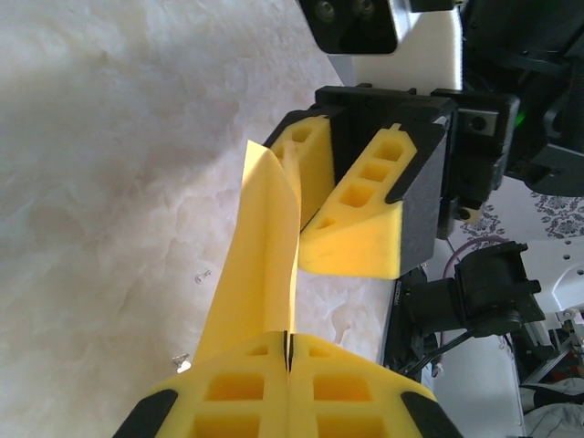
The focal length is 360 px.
is the surface at [55, 308] closer than 0.13 meters to the camera
Write 1 for yes and 0 for no.
0

is the surface at [475, 305] closer than 0.7 meters to the camera
Write 1 for yes and 0 for no.
1

is the surface at [580, 136] closer than 0.09 meters to the camera
Write 1 for yes and 0 for no.
0

is the surface at [33, 265] closer than 0.08 meters to the camera
Write 1 for yes and 0 for no.
0

is the surface at [310, 63] closer than 1.2 meters to the camera
Write 1 for yes and 0 for no.
1

is the surface at [376, 97] closer than 0.1 meters to the camera
Write 1 for yes and 0 for no.
0

